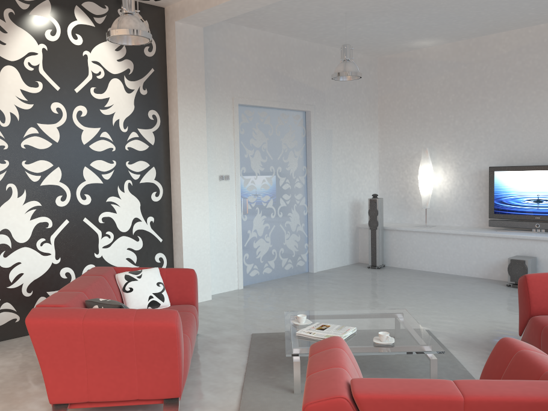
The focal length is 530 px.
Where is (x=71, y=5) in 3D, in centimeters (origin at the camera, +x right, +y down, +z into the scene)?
(-207, -205, 549)

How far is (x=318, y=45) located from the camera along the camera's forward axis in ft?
26.8

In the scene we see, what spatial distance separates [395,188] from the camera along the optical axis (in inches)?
360

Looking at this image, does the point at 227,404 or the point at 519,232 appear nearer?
the point at 227,404

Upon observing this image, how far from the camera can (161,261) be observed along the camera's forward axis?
6.31m

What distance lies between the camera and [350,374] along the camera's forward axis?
2.28 metres

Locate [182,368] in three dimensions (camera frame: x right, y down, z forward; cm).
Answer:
(-58, 105, 341)

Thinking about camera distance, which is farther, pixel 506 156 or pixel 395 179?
pixel 395 179

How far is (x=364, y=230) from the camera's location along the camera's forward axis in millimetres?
8925

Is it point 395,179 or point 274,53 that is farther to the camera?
point 395,179

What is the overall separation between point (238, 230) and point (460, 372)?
373 centimetres

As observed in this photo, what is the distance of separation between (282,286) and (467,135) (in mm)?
3697

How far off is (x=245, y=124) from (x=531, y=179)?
3991 mm

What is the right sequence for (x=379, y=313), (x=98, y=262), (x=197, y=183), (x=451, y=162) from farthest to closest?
(x=451, y=162)
(x=197, y=183)
(x=98, y=262)
(x=379, y=313)

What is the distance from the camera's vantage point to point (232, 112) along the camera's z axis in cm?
702

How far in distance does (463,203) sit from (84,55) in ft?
19.1

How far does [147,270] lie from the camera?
475 cm

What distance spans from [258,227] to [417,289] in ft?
7.57

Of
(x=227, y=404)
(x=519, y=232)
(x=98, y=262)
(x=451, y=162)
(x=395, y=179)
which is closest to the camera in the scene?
(x=227, y=404)

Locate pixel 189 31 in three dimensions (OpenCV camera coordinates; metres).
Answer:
(-0.98, -2.04, 6.27)

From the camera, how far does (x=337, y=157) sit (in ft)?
28.1

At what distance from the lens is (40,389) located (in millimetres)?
3913

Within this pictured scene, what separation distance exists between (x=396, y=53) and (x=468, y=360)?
6.05 metres
